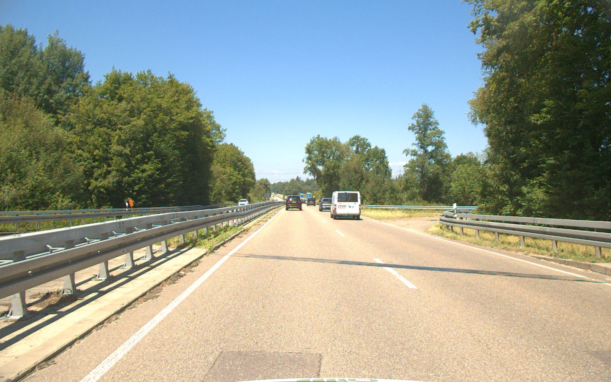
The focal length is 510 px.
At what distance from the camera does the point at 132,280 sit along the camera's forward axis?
8664mm

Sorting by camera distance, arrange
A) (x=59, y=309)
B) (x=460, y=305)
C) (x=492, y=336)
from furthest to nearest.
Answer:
(x=460, y=305), (x=59, y=309), (x=492, y=336)

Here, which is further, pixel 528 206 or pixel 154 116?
pixel 154 116

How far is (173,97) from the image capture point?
6469cm

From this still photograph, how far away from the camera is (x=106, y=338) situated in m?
5.49

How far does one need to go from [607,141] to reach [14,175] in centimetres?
3208

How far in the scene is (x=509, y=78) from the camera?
21.0 metres

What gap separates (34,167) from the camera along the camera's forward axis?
31.6 meters

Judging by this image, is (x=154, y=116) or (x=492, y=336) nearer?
(x=492, y=336)

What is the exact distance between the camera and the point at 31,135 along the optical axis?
125ft

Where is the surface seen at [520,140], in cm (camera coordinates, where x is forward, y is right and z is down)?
(2029, 830, -180)

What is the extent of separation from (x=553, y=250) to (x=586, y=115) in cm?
607

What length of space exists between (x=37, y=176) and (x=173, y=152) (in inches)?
1033

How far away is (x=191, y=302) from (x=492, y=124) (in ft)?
58.0

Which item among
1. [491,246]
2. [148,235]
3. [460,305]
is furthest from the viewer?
[491,246]

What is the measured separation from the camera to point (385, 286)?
28.7 feet

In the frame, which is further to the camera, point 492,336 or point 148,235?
point 148,235

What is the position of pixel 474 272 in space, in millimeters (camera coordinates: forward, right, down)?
(10487, 3340, 1644)

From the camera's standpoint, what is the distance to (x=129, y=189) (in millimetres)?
55980

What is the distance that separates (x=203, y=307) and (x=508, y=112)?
18.1 m

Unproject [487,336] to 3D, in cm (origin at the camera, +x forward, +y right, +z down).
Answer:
(572, 197, 157)

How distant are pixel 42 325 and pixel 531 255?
11964mm

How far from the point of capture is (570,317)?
21.7 ft
